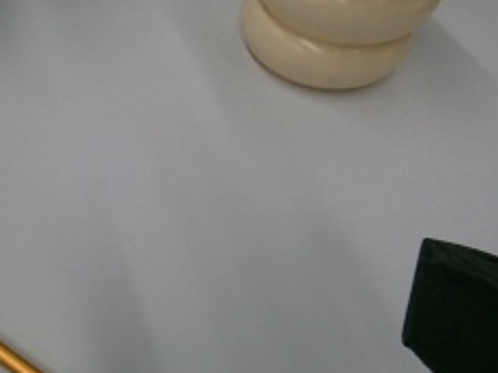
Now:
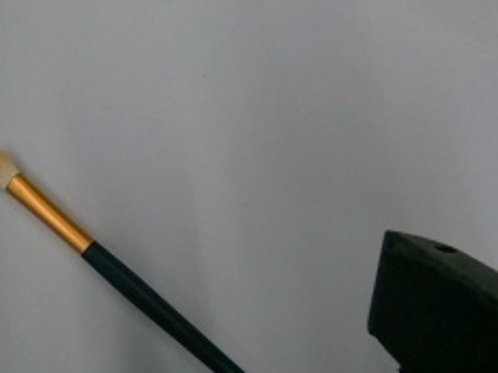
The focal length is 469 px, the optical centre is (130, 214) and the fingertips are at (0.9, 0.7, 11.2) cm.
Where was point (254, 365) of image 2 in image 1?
out of view
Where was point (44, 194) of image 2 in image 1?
[12, 348]
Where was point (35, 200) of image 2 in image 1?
[4, 354]
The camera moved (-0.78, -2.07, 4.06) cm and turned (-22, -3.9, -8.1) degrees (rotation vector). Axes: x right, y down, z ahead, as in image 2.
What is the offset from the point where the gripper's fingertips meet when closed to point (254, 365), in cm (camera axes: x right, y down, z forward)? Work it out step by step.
In image 1: out of view, so can't triangulate
Depth by eye ~ 15.8 cm
Right of the camera = (x - centre x) * depth / focal length = (254 - 130) * 15.8 / 469 = 4.2 cm
Down from the camera = (y - centre y) * depth / focal length = (365 - 214) * 15.8 / 469 = 5.1 cm
Offset = (right, down, depth) - fingertips = (4.2, 5.1, 15.8) - (0.9, 0.7, 11.2) = (3.3, 4.4, 4.6) cm
Is that point where the fingertips would close? no
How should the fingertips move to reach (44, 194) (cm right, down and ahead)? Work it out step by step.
In image 1: (12, 348)
Lens distortion: small
With the camera's turn undone = (12, 348) rotated by (22, 3.9, 8.1) degrees = (44, 149)
Disparity in y = 149 - 194 = -45 px
Pixels from centre = 149 - 214 = -65 px
Depth = (focal length * move down - pixels from centre * move ahead) / disparity = (469 * (-2.07) - (-65) * 4.06) / (-45) = (-970.83 - (-263.9)) / (-45) = -706.93 / (-45) = 15.7 cm
Right of the camera = (x - centre x) * depth / focal length = (44 - 130) * 15.7 / 469 = -2.9 cm
Down from the camera = (y - centre y) * depth / focal length = (194 - 214) * 15.7 / 469 = -0.7 cm
Offset = (right, down, depth) - fingertips = (-2.9, -0.7, 15.7) - (0.9, 0.7, 11.2) = (-3.8, -1.4, 4.5) cm
Is that point where the fingertips would close? no
